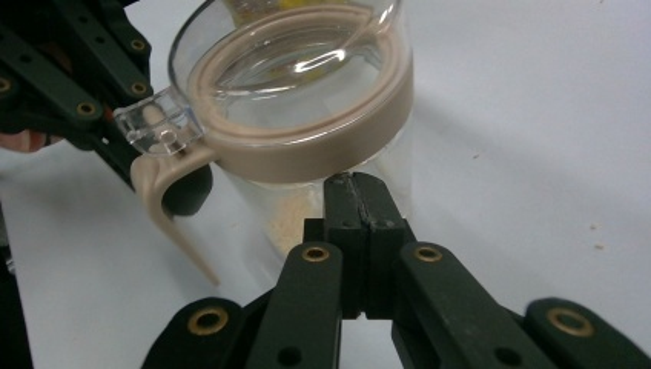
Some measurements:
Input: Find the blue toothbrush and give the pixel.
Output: Not found
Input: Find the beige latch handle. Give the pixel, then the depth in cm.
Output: <155, 202>, 12 centimetres
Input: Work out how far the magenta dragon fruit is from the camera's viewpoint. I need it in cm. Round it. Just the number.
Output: Not visible
